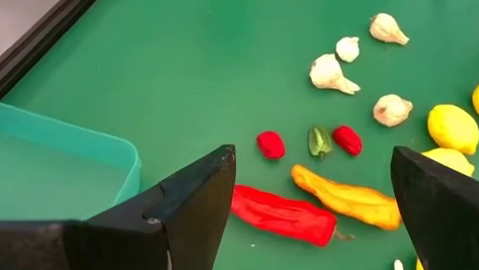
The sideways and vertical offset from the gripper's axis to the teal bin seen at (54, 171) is 9.2 inches left and 4.3 inches down.
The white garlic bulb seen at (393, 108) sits 12.3 inches from the gripper's fingertips.
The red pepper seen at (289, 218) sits 8.5 inches from the gripper's fingertips.
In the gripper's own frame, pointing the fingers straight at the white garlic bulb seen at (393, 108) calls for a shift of 4.8 inches right and 3.4 inches down.
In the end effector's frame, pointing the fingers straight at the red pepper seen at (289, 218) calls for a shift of 0.3 inches left and 6.0 inches down.
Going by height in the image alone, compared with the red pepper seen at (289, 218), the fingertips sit higher.
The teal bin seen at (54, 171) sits 12.1 inches from the gripper's fingertips.
